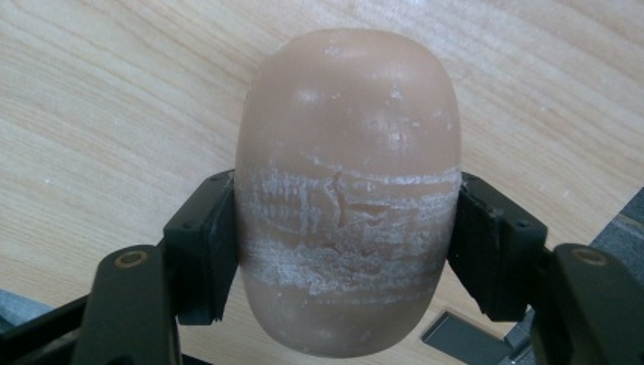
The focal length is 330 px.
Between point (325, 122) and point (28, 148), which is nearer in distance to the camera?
point (325, 122)

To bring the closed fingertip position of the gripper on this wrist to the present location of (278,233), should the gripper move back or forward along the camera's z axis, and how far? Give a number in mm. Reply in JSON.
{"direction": "back", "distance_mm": 36}

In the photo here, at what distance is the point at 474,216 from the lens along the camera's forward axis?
0.08 meters

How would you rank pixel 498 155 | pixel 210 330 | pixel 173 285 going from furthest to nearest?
pixel 210 330, pixel 498 155, pixel 173 285

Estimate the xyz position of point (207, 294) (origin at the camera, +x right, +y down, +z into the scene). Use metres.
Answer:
(-0.024, 0.024, 0.070)

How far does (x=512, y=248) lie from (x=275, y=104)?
5.9 centimetres

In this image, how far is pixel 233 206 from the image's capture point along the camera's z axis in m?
0.09

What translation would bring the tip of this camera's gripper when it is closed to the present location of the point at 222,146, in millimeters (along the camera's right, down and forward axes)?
(-48, -21, 19)

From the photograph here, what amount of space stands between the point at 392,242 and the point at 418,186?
0.01 metres

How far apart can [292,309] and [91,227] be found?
0.11 meters

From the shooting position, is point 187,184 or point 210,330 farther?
point 210,330

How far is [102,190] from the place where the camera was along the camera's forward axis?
13.7cm

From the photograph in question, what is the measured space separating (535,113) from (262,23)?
4.34 inches

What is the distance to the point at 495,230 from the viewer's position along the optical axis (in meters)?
0.07

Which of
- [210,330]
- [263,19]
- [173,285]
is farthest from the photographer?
[210,330]

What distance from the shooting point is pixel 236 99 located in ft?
0.41

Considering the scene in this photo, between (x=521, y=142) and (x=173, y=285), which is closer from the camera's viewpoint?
(x=173, y=285)

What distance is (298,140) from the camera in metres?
0.07

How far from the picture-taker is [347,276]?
2.99 inches

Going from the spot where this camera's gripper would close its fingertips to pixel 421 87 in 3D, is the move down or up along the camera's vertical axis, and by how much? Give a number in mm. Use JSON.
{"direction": "up", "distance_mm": 27}

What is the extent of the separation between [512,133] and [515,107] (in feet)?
0.03

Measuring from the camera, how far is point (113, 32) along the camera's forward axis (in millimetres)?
115

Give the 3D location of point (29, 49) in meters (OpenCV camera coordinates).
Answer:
(-0.104, -0.047, 0.117)

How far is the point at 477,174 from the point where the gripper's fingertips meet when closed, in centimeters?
6.3

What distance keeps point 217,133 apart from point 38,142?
0.233ft

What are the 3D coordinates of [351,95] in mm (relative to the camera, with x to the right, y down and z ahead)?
(6, -18, 68)

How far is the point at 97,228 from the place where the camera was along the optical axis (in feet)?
0.47
